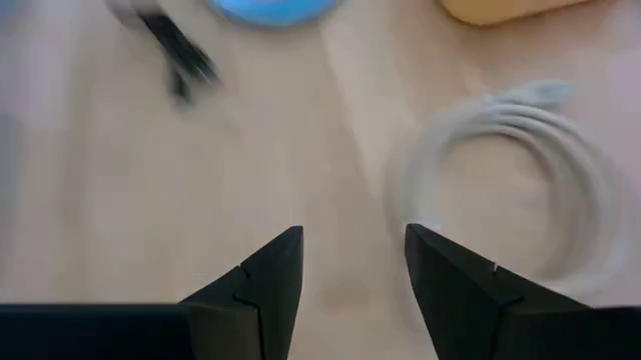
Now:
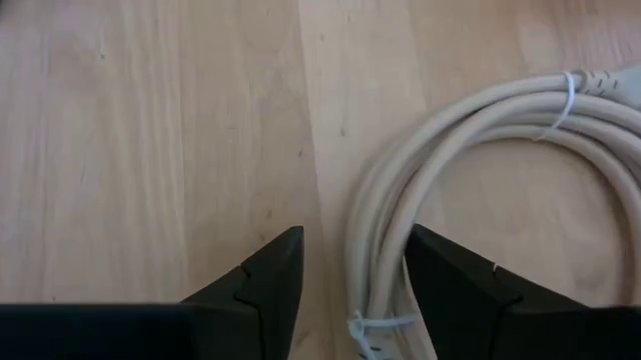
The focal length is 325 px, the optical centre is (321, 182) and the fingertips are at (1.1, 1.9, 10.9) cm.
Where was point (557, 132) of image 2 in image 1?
[498, 126]
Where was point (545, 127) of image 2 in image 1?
[490, 125]
